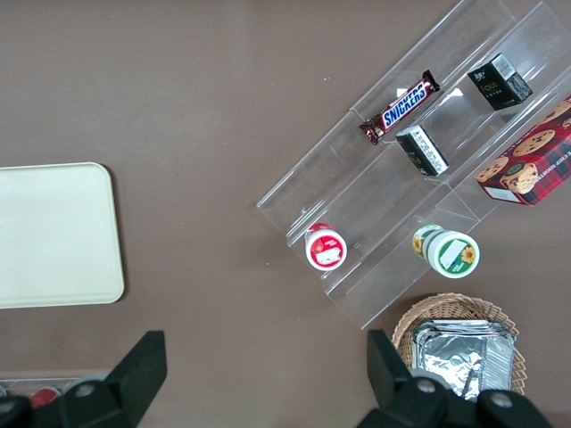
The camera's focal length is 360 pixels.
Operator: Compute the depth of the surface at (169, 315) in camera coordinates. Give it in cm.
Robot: 65.5 cm
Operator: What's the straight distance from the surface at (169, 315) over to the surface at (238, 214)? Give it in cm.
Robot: 23.0 cm
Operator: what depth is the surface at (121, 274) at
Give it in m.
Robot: 0.640 m
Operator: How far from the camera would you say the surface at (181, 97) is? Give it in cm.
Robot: 59.8 cm
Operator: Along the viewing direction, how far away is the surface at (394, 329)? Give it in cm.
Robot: 64.0 cm
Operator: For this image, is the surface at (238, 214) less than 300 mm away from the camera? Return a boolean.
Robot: false
